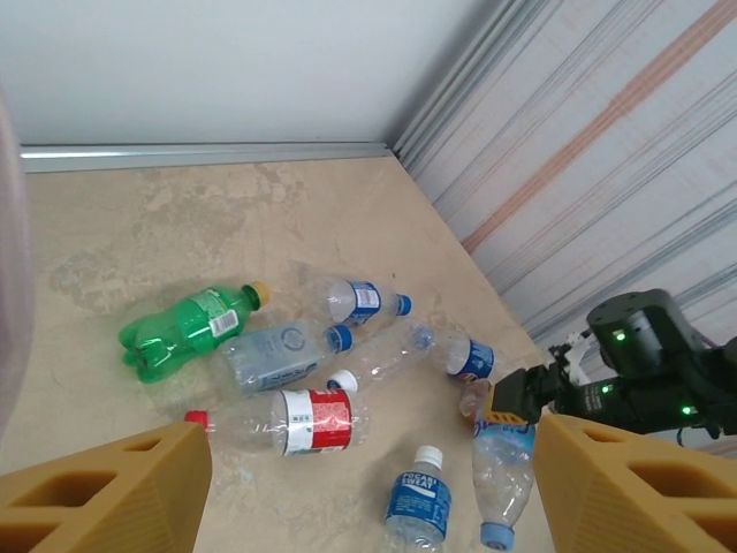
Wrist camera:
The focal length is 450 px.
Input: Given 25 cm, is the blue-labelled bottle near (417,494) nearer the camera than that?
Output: no
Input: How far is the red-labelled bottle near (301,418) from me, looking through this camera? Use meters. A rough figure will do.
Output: Close to 0.42 m.
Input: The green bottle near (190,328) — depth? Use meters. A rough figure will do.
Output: Maybe 0.43 m.
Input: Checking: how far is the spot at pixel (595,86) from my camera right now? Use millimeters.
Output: It's 721 mm away.
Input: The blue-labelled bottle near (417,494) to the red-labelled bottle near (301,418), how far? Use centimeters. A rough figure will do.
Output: That's roughly 14 cm.
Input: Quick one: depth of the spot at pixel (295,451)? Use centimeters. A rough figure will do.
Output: 43 cm, roughly.
